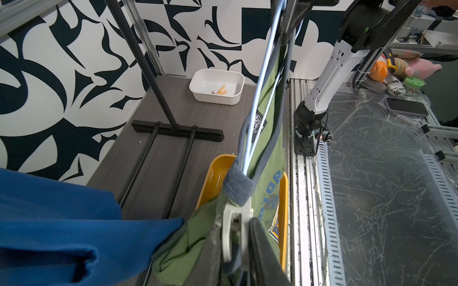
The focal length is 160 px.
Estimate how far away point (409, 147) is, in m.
0.599
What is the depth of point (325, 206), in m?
0.506
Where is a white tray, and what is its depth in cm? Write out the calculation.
Location: (209, 79)
Edges: (190, 83), (242, 89)
Apparent span = √((242 - 190)² + (89 - 83)²) = 52 px
Physical span ≈ 24.8 cm
Distance = focal length × physical span / apparent span = 160 × 24.8 / 52 = 76.3 cm
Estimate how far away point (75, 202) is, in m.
0.380
